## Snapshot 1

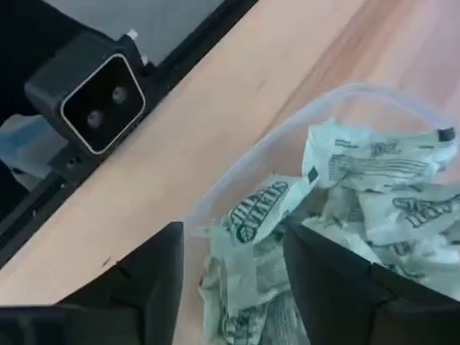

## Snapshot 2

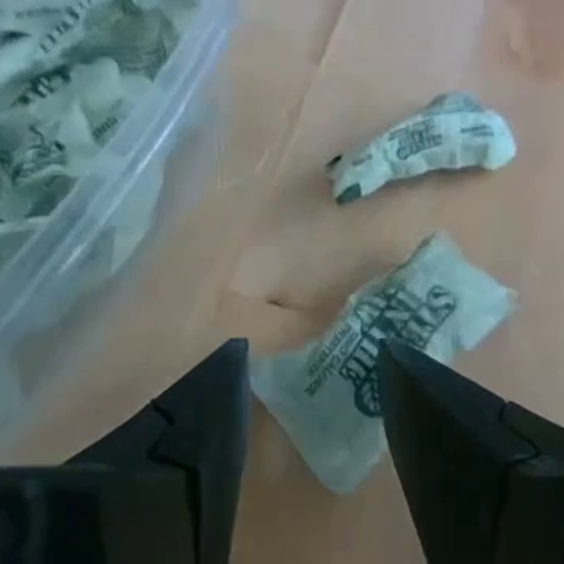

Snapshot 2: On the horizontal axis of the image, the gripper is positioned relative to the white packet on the left.
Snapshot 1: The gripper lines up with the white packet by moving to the right.
